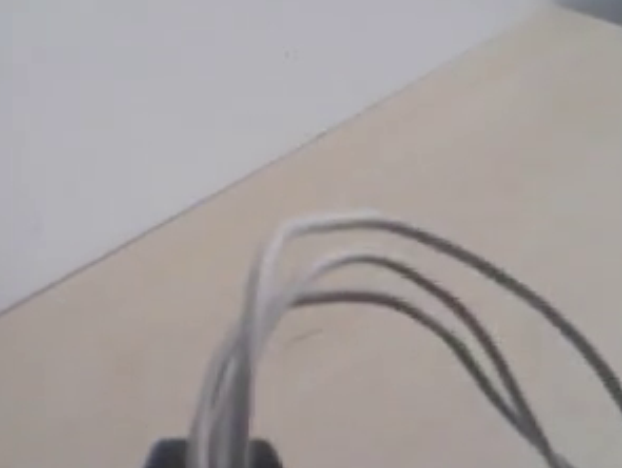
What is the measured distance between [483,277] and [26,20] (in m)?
0.312

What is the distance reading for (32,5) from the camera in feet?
1.715

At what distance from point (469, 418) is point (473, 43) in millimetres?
394

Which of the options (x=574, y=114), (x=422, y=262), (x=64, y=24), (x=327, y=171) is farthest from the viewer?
(x=574, y=114)

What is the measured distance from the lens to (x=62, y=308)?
624 millimetres

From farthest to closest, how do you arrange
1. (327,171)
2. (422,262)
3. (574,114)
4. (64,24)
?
(574,114), (327,171), (422,262), (64,24)

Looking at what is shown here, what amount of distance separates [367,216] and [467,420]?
0.178 m

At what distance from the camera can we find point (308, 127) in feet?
2.432

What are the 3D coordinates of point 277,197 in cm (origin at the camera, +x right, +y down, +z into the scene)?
(-2.4, -2.6, 72.2)

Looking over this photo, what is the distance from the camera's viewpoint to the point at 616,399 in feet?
1.846

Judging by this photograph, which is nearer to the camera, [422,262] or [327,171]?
[422,262]

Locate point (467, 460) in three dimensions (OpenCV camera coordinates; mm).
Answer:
(77, 114, 531)

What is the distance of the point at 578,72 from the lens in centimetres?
86.2

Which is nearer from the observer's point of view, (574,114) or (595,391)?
(595,391)

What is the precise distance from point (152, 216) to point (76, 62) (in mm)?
133

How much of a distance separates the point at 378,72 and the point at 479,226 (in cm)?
15.3

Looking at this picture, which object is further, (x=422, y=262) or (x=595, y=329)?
(x=422, y=262)

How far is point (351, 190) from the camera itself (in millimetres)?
726

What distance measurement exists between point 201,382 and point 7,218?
5.65 inches

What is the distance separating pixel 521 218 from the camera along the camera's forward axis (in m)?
0.701

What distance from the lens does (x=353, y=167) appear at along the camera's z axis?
75.1cm

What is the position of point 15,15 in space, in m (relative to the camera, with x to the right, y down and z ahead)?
(-0.150, -0.111, 0.518)

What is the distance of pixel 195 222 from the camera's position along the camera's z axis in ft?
2.285
